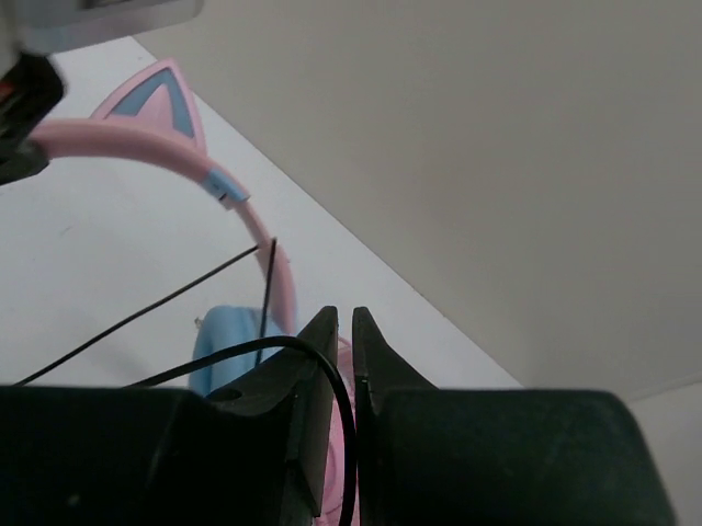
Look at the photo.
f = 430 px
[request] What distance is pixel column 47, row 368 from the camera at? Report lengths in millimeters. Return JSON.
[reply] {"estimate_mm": 377}
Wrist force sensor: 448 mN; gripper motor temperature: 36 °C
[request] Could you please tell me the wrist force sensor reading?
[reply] 448 mN
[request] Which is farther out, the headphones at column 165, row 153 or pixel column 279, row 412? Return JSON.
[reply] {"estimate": "headphones at column 165, row 153"}
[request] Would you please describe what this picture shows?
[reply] Pink and blue cat-ear headphones are seen against a pale wall, with dark gripper fingers and a black cable in the foreground.
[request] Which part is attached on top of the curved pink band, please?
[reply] A pointed pink and blue cat ear is on top of the curved pink band.
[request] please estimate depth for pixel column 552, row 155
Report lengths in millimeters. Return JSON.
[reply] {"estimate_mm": 546}
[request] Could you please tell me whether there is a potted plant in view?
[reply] No, there is no potted plant in view.
